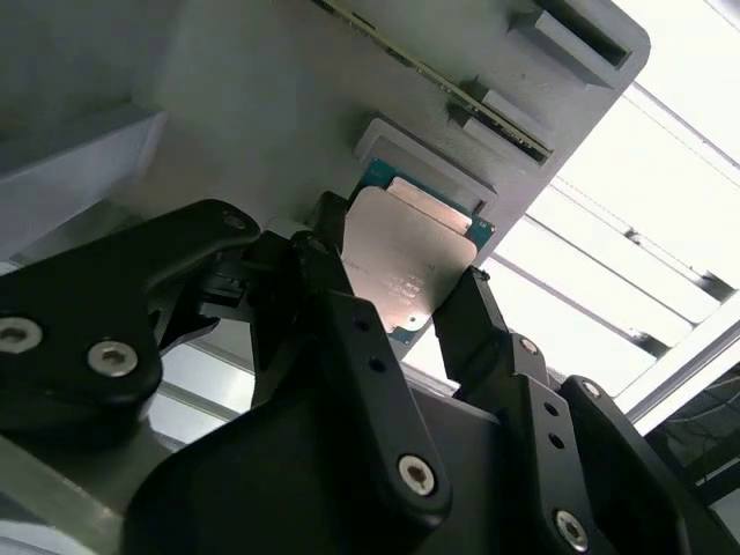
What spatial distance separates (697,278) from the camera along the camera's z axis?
21.5cm

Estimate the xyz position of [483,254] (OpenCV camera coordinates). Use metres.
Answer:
(0.050, -0.009, 0.200)

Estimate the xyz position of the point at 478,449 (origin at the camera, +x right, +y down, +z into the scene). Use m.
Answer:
(0.020, 0.031, 0.081)

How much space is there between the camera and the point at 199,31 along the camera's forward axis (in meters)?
0.160

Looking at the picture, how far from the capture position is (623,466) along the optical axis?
92 millimetres

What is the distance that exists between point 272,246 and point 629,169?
6.18 inches

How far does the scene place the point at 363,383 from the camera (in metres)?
0.072

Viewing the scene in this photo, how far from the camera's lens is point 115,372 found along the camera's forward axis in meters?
0.061

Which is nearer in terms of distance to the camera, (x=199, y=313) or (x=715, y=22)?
(x=199, y=313)

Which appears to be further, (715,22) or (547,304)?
(547,304)

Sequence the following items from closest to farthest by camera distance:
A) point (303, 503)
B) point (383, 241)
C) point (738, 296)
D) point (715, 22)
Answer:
point (303, 503)
point (383, 241)
point (715, 22)
point (738, 296)

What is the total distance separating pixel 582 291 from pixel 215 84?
184mm

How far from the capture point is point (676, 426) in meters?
1.343

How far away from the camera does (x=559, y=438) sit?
0.277 feet

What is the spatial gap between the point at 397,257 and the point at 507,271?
8.8 cm

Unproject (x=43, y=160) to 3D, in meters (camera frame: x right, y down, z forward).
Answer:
(-0.082, -0.029, 0.114)

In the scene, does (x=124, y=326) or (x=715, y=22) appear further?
(x=715, y=22)

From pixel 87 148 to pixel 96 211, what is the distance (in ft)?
0.231

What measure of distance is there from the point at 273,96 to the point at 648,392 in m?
0.240

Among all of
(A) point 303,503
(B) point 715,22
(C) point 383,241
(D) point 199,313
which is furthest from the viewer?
(B) point 715,22

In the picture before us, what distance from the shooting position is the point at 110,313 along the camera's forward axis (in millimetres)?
69

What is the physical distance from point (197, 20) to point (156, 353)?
139 mm

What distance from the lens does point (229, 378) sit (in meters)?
0.245
